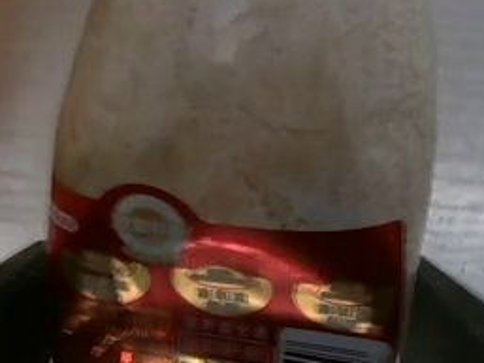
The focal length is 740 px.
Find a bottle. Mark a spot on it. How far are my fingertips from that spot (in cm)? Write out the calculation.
Where the fingertips would meet: at (225, 260), depth ≈ 14.9 cm
Bottle: at (245, 142), depth ≈ 10.4 cm
Forward = object depth - fingertip depth = 10.4 - 14.9 = -4.5 cm
Right of the fingertips ≈ 0.5 cm
Down from the fingertips ≈ -2.2 cm
Distance = √(forward² + right² + down²) = √((-4.5)² + 0.5² + (-2.2)²) = 5.0 cm
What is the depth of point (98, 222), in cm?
11.3
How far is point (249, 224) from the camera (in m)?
0.11
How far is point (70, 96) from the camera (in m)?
0.12
